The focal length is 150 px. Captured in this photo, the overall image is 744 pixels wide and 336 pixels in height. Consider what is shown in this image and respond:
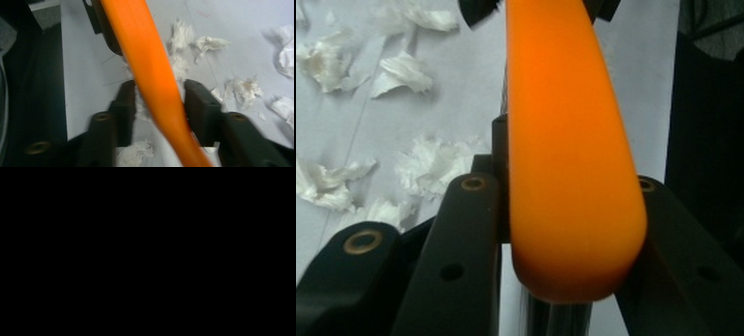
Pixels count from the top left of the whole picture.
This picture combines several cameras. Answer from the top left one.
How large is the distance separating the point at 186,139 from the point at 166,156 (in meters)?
0.10

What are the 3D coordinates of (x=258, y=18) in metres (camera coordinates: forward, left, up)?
(0.220, -0.165, 0.096)

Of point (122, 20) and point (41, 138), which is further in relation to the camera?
point (41, 138)

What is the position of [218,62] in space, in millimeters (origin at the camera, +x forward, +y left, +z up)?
(203, -97, 29)

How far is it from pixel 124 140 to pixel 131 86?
0.03 metres

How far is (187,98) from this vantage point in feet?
0.30

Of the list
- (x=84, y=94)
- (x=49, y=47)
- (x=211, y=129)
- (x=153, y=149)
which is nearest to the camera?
(x=211, y=129)

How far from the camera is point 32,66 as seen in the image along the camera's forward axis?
0.920 ft

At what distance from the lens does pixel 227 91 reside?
7.44 inches

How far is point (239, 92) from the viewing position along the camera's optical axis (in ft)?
0.60

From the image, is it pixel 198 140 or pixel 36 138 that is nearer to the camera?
pixel 198 140

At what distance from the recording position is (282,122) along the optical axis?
0.577ft

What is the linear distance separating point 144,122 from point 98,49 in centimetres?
12.1

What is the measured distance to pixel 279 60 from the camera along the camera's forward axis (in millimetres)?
193

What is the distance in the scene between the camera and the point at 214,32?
8.53 inches

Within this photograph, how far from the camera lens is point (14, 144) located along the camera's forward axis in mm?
245

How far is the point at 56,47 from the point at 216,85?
29.0 centimetres
